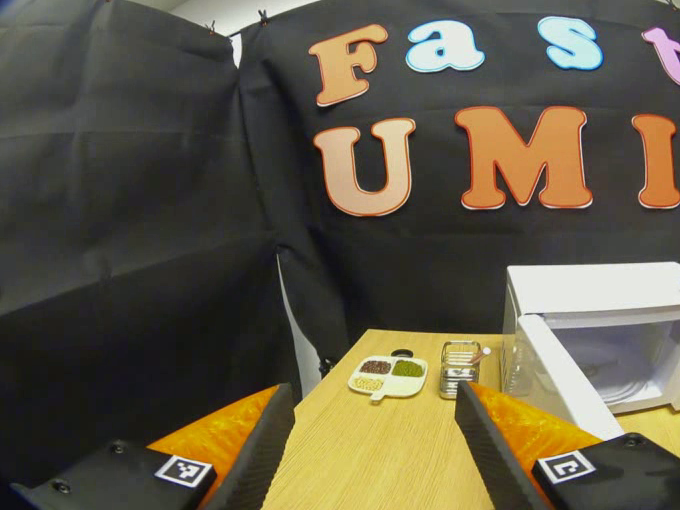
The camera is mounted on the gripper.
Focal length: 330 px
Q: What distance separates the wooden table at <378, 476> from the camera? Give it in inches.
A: Around 14.6 in.
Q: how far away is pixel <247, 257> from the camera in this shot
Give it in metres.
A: Around 1.004 m.
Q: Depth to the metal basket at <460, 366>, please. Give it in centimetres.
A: Around 57.9 cm.
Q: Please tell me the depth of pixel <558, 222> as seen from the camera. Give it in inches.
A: Around 27.7 in.
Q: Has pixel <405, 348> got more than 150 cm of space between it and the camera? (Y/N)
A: N.
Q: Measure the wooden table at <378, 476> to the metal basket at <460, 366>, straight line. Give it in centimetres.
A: Around 30.7 cm.
